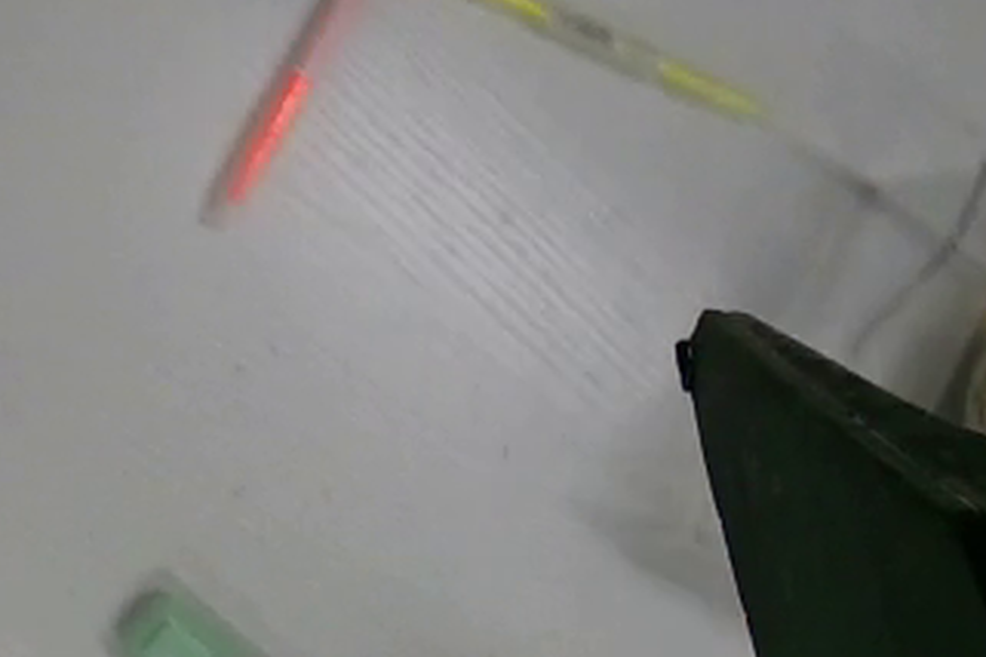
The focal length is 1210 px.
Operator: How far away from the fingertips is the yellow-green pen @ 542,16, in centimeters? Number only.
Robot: 28.2
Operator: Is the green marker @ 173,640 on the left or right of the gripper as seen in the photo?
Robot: left
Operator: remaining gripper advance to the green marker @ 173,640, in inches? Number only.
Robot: 1.9
